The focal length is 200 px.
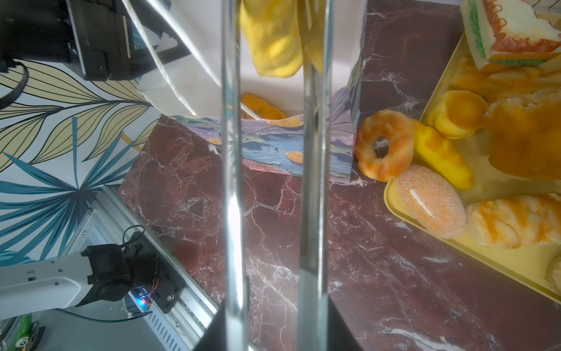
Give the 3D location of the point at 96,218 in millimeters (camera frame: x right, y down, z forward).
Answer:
(-522, 123, 572)

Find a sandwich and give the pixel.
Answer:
(515, 24)

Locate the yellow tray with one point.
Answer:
(515,264)

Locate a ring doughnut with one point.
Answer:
[384,146]

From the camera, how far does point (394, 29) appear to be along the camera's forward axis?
407 mm

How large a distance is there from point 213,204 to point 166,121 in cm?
29.2

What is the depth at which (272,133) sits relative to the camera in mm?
176

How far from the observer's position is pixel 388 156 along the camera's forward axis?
29.9 centimetres

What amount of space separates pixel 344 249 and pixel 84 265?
436 millimetres

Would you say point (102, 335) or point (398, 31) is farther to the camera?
point (102, 335)

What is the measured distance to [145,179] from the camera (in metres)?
0.546

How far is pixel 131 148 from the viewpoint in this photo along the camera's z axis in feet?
2.023

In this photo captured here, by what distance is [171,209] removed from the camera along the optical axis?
493 millimetres

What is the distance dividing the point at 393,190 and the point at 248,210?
0.907 feet

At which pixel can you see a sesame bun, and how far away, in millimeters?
(430, 205), 276 millimeters

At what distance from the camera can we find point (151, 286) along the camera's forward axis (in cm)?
44.0

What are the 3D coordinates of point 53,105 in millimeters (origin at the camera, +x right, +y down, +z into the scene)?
(-494, -139, 437)

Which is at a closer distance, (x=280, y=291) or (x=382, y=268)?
(x=382, y=268)

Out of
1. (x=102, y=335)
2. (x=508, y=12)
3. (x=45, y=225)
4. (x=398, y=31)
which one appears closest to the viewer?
(x=508, y=12)

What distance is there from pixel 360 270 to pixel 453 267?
0.429 ft

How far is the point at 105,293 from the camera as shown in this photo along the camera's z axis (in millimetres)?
340
